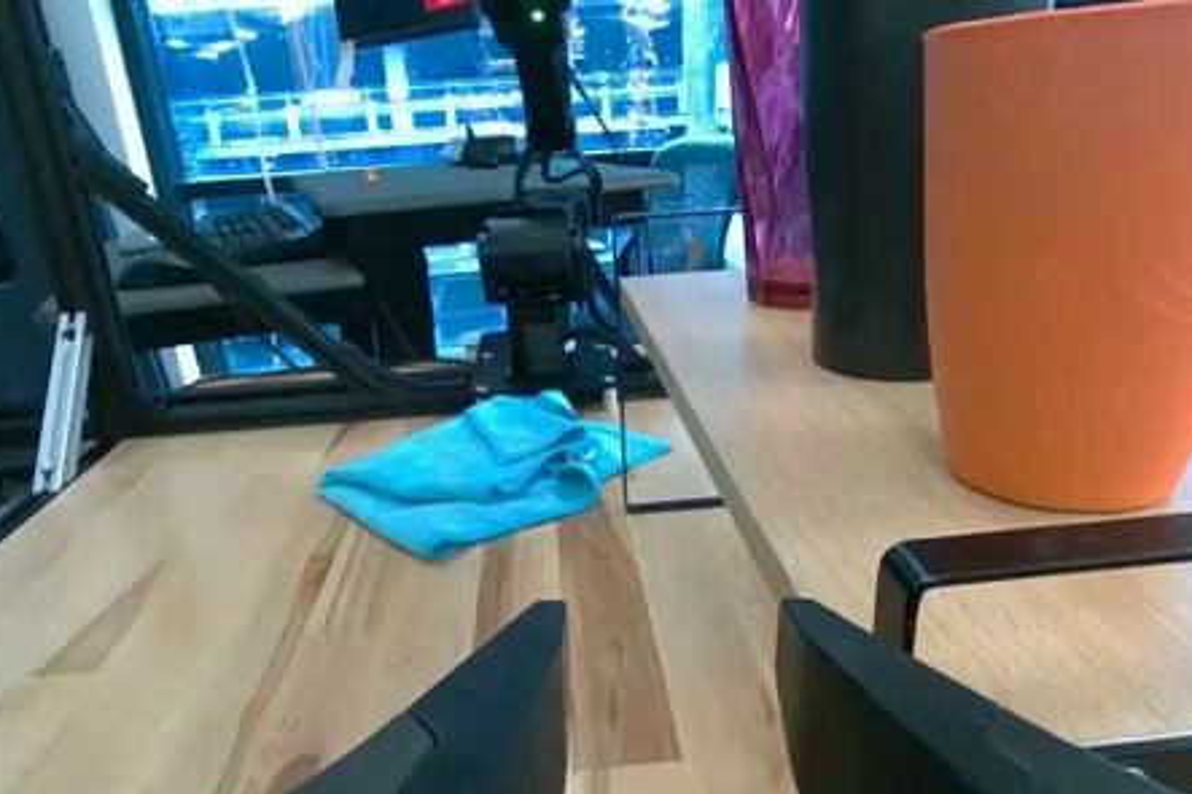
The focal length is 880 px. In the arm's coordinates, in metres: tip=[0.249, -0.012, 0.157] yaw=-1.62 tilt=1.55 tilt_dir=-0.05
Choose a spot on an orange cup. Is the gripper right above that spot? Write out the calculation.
Orange cup: at (1126, 119)
Where the gripper would land: below the picture
Gap right in the picture: about 0.086 m
Gap up in the picture: about 0.076 m
Picture right, in the arm's axes = (cos(yaw), sin(yaw)) = (cos(-1.62), sin(-1.62)) = (-0.049, -0.999)
Picture up, in the arm's axes = (-sin(yaw), cos(yaw)) = (0.999, -0.049)
Move = gap right * picture right + gap up * picture up = 0.086 * (-0.049, -0.999) + 0.076 * (0.999, -0.049) = (0.072, -0.090) m
Goal = tip + move = (0.249, -0.012) + (0.072, -0.090) = (0.321, -0.102) m
Length of the move = sqrt(0.072^2 + (-0.090)^2) = 0.115 m
Lined up (within 0.02 m)? 0.115 >= 0.02, so no
